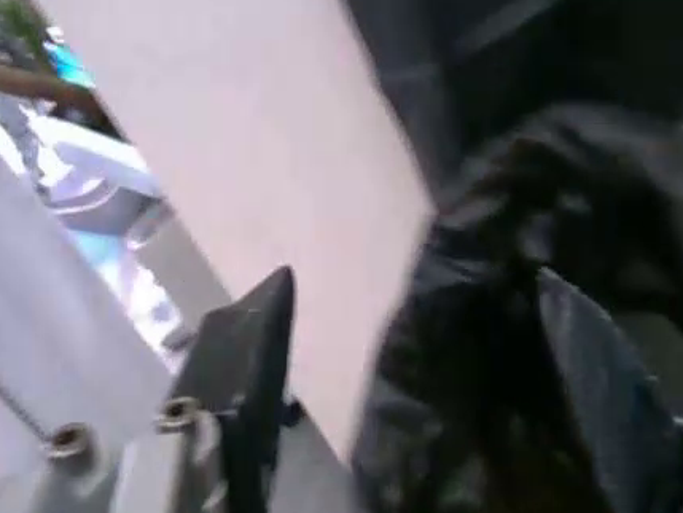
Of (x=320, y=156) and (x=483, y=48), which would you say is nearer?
(x=483, y=48)

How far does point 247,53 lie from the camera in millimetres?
571

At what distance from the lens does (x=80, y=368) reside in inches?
48.30

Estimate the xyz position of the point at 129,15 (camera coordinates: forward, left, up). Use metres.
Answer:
(0.615, 0.245, 0.209)

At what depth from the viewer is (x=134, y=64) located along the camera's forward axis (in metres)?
0.65

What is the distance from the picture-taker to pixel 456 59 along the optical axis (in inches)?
15.77

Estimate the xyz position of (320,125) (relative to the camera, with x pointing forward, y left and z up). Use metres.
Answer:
(0.576, 0.022, 0.108)

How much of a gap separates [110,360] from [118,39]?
2.635 feet

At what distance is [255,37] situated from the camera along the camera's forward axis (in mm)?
556

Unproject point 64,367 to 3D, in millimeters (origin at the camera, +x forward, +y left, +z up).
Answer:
(1206, 647, -195)

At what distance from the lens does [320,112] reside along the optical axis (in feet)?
1.86

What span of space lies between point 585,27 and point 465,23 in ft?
0.28

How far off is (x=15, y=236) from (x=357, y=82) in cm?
103.5

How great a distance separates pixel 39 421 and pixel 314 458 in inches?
24.42

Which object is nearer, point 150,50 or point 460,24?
point 460,24

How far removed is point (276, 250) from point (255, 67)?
0.20 m

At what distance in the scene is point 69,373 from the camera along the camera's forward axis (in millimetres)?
1210

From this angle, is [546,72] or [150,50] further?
[150,50]

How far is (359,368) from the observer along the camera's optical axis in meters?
0.76

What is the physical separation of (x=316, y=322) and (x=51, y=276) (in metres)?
0.82

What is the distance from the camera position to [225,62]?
0.59 metres
